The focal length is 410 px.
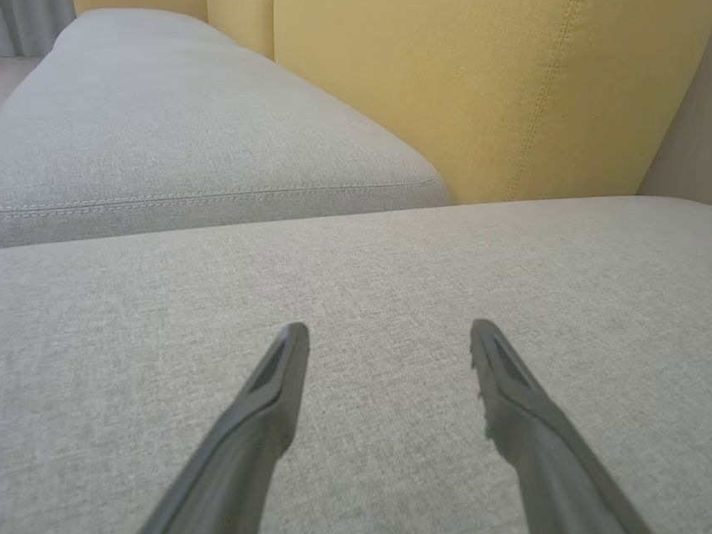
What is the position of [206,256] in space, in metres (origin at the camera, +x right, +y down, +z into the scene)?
(-0.085, -0.005, 0.243)

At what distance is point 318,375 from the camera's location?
157mm

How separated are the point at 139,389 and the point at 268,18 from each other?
145.5 centimetres

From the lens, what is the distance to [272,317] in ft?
0.62

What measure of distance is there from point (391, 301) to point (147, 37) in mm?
1259

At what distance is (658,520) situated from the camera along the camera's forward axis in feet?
0.38

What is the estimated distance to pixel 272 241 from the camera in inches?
10.50

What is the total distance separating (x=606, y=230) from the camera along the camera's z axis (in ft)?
1.08

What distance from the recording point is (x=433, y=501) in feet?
0.38

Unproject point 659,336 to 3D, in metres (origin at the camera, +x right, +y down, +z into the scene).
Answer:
(0.155, 0.035, 0.195)

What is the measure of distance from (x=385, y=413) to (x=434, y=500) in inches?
1.36

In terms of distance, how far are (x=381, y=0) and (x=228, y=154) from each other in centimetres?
48.3

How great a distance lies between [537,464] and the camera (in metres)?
0.07

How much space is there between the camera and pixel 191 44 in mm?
1088

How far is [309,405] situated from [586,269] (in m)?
0.20

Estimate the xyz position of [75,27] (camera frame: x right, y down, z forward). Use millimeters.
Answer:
(-904, -773, 1404)

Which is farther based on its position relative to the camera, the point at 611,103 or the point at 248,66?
the point at 248,66

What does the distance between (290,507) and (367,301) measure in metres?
0.11

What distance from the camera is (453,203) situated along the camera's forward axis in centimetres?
62.1

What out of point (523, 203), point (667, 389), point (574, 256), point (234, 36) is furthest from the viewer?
point (234, 36)

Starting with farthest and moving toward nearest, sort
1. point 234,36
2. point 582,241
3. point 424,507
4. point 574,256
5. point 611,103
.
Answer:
point 234,36, point 611,103, point 582,241, point 574,256, point 424,507

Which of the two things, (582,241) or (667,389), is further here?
(582,241)

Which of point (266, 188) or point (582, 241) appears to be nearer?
point (582, 241)
